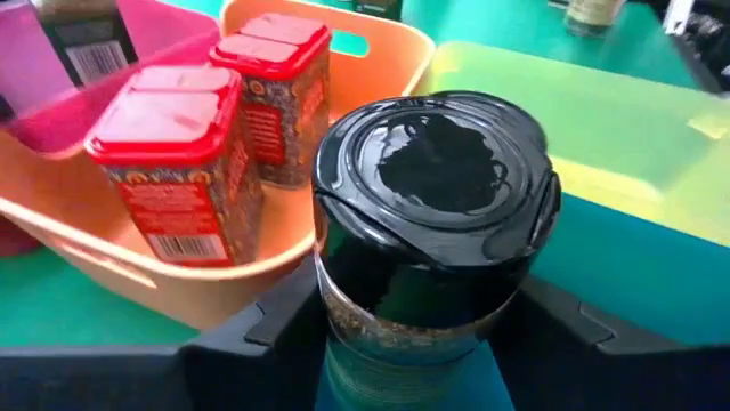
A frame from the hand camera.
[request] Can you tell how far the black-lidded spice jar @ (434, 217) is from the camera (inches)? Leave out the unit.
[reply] 2.4
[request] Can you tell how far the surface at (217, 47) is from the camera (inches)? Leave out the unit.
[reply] 7.2
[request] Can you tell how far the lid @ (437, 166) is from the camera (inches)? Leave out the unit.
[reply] 2.7
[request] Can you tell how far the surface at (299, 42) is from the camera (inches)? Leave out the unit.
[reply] 7.7
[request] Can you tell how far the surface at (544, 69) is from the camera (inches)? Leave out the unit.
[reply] 9.6
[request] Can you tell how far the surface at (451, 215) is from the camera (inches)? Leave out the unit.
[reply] 2.4
